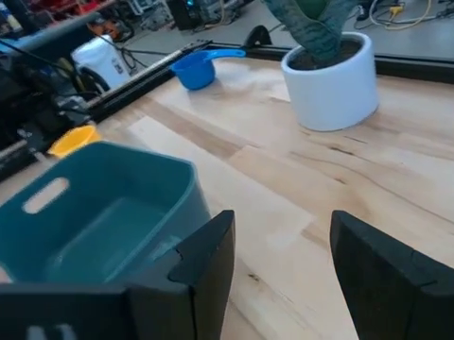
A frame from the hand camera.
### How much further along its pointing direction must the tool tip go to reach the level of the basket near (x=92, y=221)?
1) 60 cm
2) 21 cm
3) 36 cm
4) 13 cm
2

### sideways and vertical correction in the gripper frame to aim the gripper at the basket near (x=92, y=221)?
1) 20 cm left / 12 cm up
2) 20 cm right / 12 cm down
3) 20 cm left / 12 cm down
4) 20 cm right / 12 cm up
3

